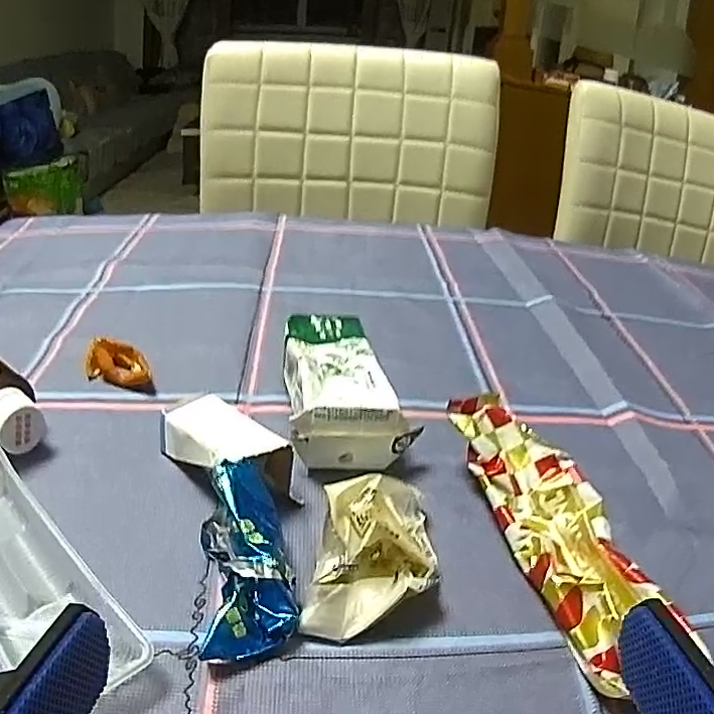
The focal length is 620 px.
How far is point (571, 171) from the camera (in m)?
0.779
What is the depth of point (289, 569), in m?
0.250
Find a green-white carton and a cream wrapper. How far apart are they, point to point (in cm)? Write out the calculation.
Green-white carton: at (340, 391), depth ≈ 32.5 cm
Cream wrapper: at (376, 567), depth ≈ 24.9 cm
Difference in the image plane ≈ 7.9 cm
Depth difference = 32.5 − 24.9 = 7.6 cm
Distance = √(difference in the image plane² + depth difference²) = √(7.9² + 7.6²) = 11.0 cm
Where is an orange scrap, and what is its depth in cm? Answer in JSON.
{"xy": [119, 363], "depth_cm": 38.9}
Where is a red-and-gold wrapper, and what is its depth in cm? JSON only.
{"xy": [557, 512], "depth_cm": 30.6}
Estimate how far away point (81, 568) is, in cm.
25.3
